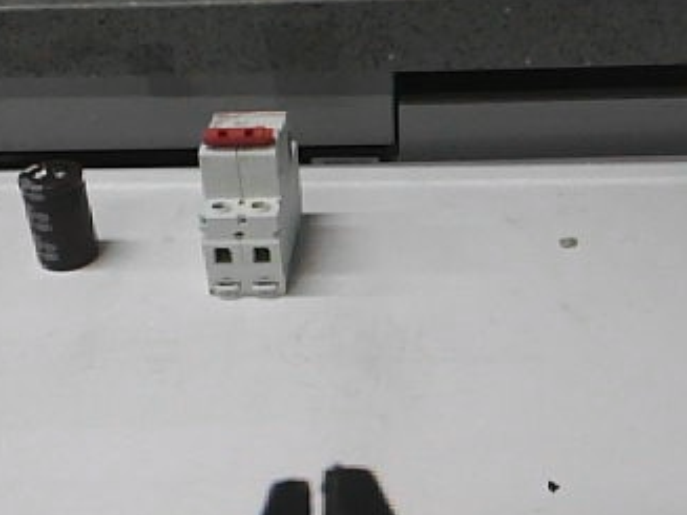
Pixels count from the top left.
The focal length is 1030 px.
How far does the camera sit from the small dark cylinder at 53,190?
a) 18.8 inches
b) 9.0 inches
a

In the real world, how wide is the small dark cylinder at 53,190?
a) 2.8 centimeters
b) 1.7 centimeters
a

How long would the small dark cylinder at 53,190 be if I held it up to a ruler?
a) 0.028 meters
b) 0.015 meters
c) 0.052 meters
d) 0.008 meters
c

